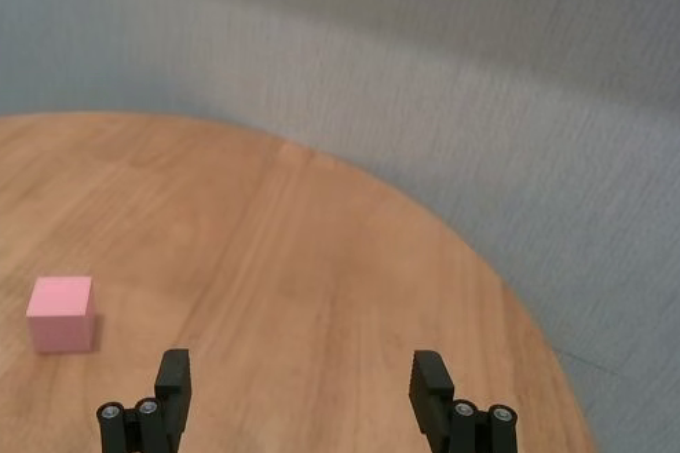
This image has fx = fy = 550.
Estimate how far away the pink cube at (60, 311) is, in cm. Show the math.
True size ≈ 4.1 cm
Edge pixels: (60, 276), (62, 352)
Size in pixels = √((62 − 60)² + (352 − 276)²) = 76 px
Distance from the camera = focal length × true size / size in pixels = 550 × 4.1 / 76 = 29.7 cm
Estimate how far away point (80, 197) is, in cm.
42.2
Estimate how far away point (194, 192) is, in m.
0.442
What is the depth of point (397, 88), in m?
0.452
